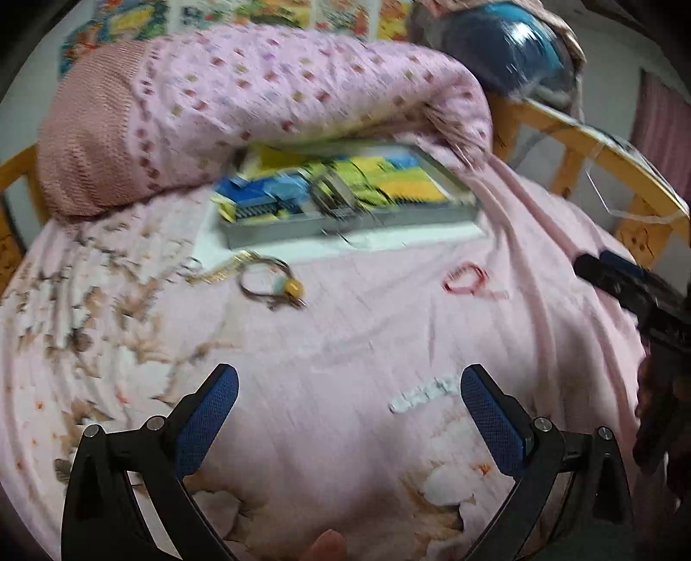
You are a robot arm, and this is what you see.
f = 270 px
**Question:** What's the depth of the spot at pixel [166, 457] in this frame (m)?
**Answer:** 0.048 m.

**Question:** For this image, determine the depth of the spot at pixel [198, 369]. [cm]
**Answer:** 17.3 cm.

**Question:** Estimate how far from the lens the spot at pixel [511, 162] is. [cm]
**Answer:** 49.8 cm.

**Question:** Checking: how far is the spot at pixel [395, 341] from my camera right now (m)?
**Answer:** 0.208 m.

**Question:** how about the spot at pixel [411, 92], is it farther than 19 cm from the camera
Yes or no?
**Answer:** Yes.

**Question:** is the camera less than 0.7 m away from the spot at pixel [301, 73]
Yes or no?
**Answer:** Yes.

